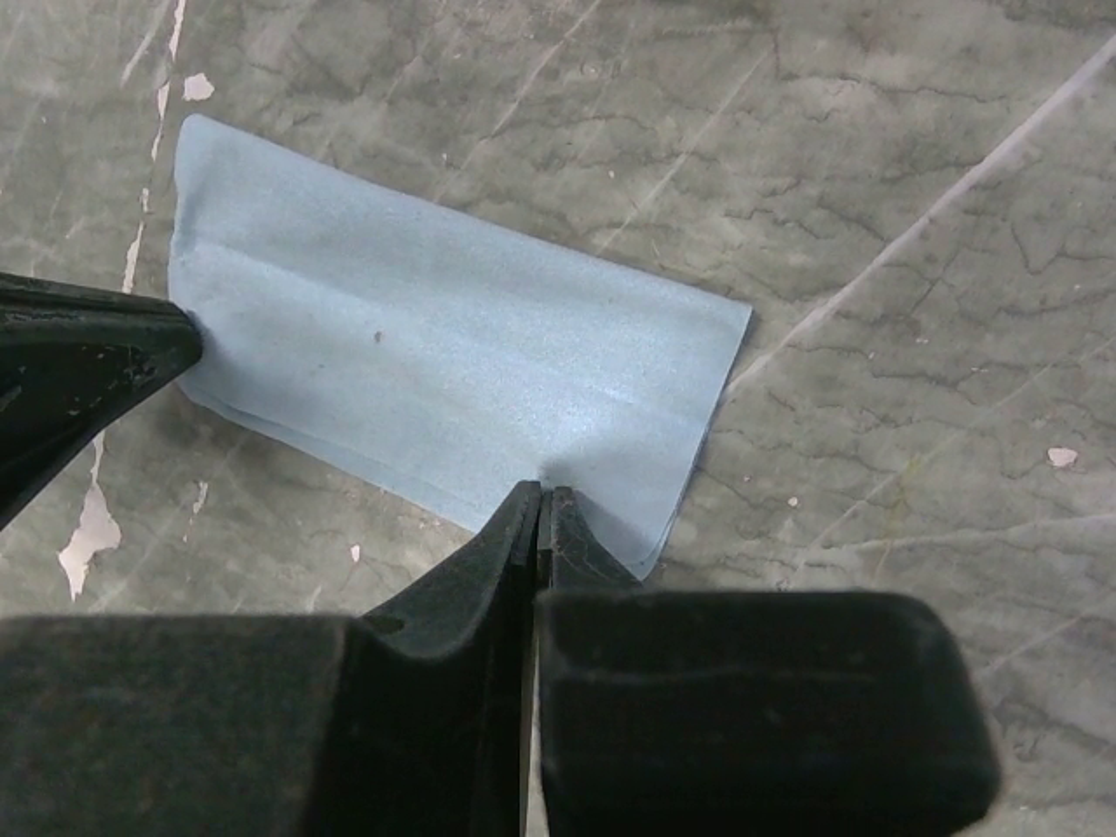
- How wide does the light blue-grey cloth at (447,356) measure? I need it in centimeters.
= 6.7
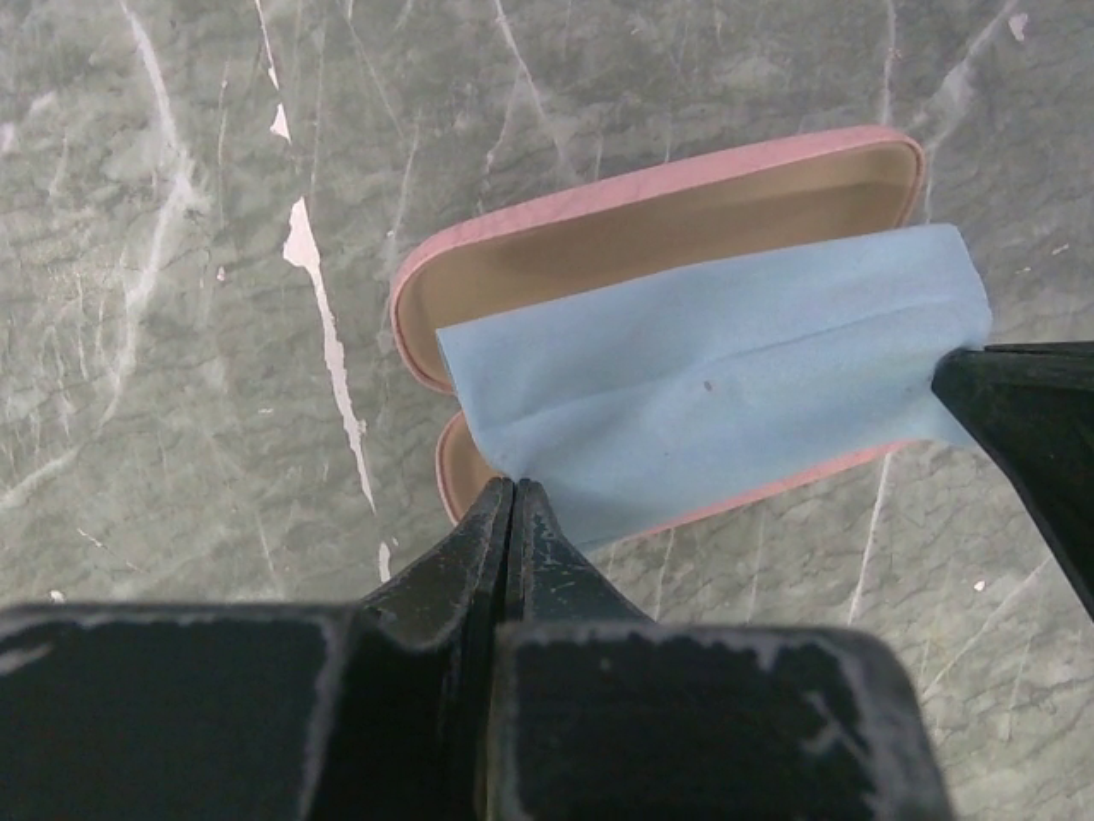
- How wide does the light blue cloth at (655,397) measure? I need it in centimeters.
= 5.4
